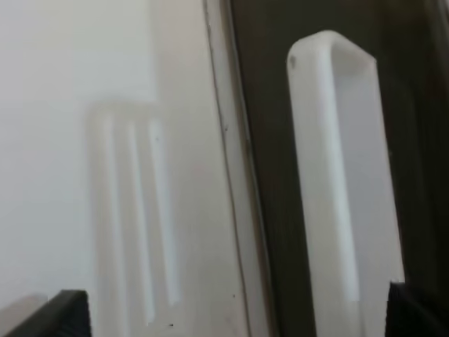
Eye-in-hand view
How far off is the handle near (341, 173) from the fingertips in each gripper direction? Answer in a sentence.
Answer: The hand-frame displacement from the fingertips to the handle near (341, 173) is 2.7 centimeters to the right, 3.1 centimeters up and 1.3 centimeters forward.
